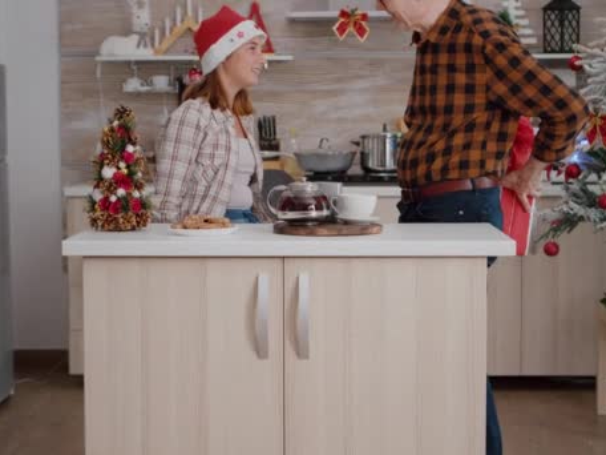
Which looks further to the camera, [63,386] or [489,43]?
[63,386]

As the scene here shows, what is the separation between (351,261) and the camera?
114 inches

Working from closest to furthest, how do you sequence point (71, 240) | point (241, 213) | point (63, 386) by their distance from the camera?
point (71, 240), point (241, 213), point (63, 386)

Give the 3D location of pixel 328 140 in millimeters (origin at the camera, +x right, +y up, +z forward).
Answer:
(122, 411, 6203)

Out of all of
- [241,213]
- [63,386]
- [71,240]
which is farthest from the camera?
[63,386]

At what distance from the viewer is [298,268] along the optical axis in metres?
2.89

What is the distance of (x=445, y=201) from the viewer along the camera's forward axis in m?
3.35

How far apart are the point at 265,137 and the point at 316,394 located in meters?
3.24

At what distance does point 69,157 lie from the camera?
622 centimetres

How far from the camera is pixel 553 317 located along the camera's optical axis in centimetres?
565

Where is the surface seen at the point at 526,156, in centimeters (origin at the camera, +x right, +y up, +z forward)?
(57, 18, 338)

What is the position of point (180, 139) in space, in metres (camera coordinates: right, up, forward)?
(-0.34, 0.24, 3.63)

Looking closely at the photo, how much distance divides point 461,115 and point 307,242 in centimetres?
67

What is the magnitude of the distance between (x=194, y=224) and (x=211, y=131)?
2.35 feet

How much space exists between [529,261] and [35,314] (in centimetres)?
237

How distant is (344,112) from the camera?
623 centimetres

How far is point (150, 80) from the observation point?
6.02 m

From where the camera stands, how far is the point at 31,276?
247 inches

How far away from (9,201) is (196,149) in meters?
2.82

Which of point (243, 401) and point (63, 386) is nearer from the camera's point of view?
point (243, 401)

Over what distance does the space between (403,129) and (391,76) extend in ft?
0.88

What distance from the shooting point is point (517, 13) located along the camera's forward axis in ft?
19.6

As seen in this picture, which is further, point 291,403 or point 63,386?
point 63,386
